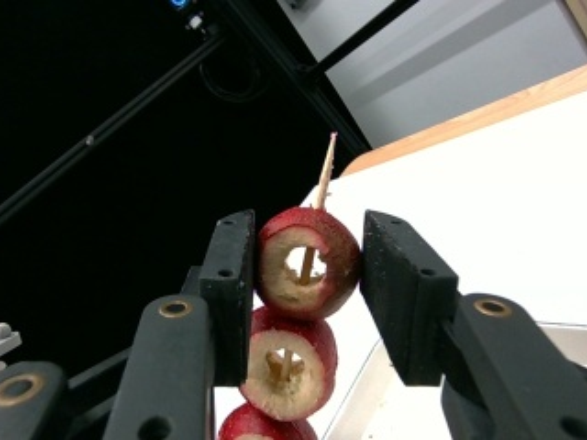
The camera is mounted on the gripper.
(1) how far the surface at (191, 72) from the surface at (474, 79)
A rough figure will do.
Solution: 1.0 m.
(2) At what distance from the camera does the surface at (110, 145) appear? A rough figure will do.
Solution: 1.2 m.
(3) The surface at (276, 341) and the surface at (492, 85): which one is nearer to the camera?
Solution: The surface at (276, 341).
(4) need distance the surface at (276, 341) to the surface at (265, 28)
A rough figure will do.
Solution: 1.5 m.
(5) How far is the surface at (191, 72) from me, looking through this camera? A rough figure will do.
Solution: 1.4 m.
